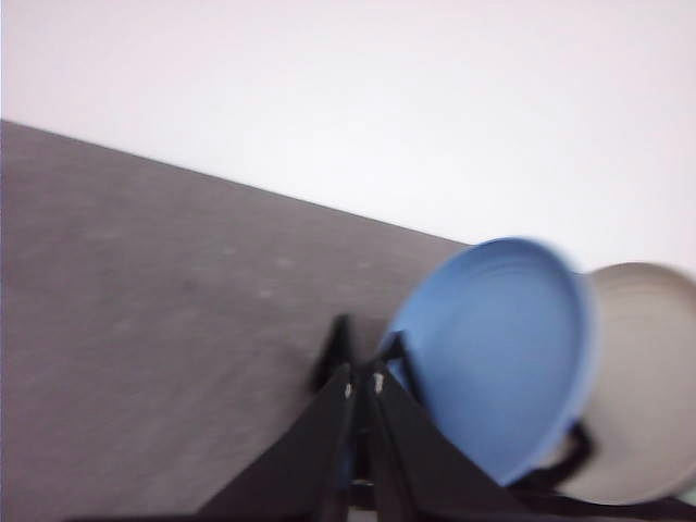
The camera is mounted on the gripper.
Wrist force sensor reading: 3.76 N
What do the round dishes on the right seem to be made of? Ceramic or hard plastic
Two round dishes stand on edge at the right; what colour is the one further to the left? Blue
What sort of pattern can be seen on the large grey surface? It is mottled, with faint lighter specks and blotches.
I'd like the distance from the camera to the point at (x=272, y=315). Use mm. Relative to the camera, the point at (x=272, y=315) sits at a depth of 499 millimeters.
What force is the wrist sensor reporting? 3.76 N
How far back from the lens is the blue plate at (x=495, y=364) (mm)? The camera's distance to the blue plate at (x=495, y=364) comes out to 378 millimeters.
